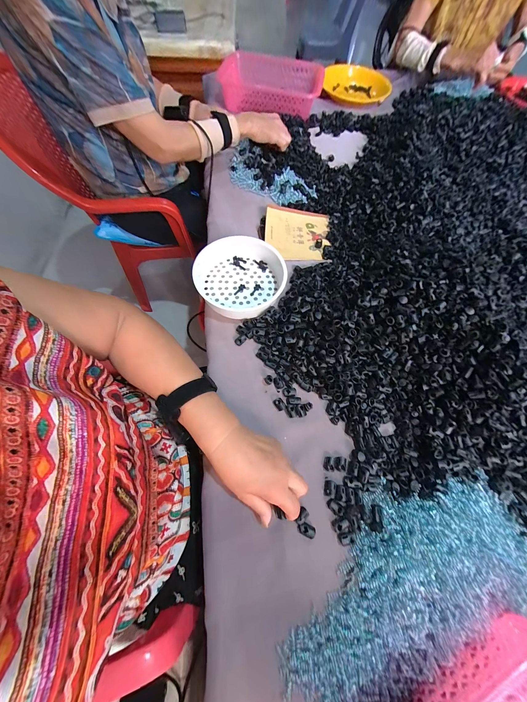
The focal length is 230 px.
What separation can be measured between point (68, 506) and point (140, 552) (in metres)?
0.127

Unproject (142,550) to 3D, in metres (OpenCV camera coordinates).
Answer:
(-0.138, 0.226, 0.262)

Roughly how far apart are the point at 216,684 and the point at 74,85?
0.914 m

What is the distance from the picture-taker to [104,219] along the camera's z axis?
2.336ft

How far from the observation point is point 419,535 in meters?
0.289

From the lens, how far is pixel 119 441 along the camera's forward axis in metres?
0.222

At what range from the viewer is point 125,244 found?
744 mm

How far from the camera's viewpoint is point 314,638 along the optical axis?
10.50 inches

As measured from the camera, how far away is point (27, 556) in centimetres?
16.9

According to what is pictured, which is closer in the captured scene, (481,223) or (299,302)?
(299,302)

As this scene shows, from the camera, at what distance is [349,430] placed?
0.352 m

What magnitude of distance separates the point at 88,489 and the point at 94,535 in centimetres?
4.1

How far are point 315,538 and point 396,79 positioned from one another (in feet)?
4.573

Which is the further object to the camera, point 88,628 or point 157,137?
point 157,137

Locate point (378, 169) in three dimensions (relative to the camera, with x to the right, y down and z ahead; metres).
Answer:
(0.266, -0.420, 0.533)

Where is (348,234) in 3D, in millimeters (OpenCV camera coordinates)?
(190, -259, 515)

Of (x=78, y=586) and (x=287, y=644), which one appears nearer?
(x=78, y=586)

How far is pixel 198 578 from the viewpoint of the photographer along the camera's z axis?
357 millimetres

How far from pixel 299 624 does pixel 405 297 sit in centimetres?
45.7

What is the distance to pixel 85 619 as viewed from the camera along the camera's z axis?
0.168 meters

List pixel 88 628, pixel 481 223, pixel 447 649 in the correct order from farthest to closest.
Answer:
1. pixel 481 223
2. pixel 447 649
3. pixel 88 628

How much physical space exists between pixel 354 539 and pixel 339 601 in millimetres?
67

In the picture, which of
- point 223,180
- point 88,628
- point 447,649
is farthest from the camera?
point 223,180
